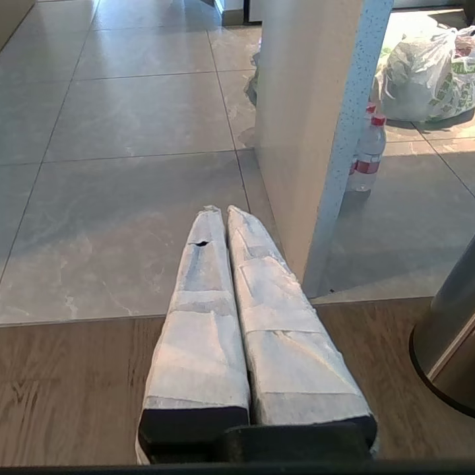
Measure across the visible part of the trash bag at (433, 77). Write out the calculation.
Physical span ≈ 26.4 cm
Opposite edges: (429, 34), (437, 120)
Span in pixels = √((437 - 429)² + (120 - 34)²) = 86 px
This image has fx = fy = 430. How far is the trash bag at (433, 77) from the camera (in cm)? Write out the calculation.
Distance = focal length × physical span / span in pixels = 430 × 26.4 / 86 = 132.0 cm
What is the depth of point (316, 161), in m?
0.732
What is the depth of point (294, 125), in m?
0.872
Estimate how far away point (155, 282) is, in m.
0.988
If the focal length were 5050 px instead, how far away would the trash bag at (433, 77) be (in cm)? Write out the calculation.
Distance = focal length × physical span / span in pixels = 5050 × 26.4 / 86 = 1550.2 cm
